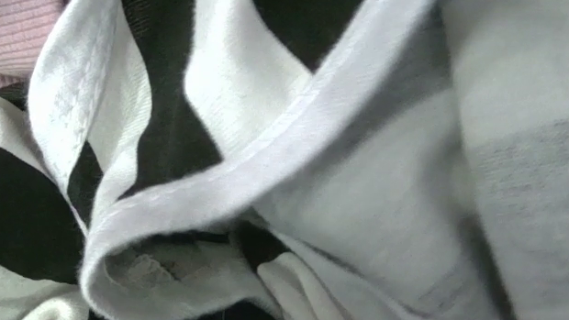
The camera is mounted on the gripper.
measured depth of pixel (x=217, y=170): 3 inches
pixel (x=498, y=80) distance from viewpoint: 3 inches
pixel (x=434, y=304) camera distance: 4 inches
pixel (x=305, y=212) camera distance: 4 inches
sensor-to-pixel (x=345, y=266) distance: 4 inches
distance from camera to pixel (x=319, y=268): 4 inches
